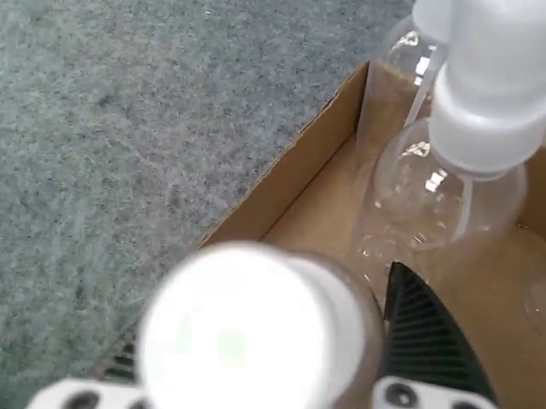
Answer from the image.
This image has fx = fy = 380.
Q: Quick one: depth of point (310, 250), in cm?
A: 25.2 cm or so.
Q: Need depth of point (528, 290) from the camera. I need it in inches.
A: About 9.1 in from the camera.
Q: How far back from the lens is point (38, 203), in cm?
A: Approximately 26.6 cm.
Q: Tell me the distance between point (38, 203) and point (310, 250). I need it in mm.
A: Estimated: 189 mm.
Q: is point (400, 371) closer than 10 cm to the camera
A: yes
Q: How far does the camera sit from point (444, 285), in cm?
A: 23.6 cm.
